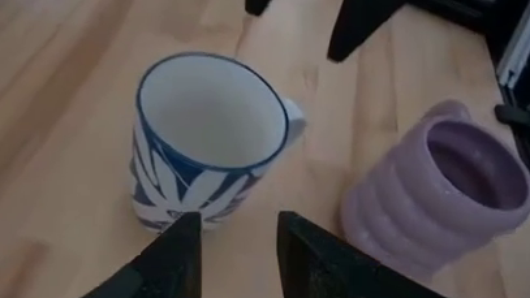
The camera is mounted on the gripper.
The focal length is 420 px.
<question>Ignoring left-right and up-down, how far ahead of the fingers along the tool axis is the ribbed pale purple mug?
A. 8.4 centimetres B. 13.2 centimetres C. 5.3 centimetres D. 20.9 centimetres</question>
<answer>B.</answer>
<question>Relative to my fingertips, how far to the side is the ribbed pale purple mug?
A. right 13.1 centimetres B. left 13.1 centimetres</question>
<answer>A.</answer>
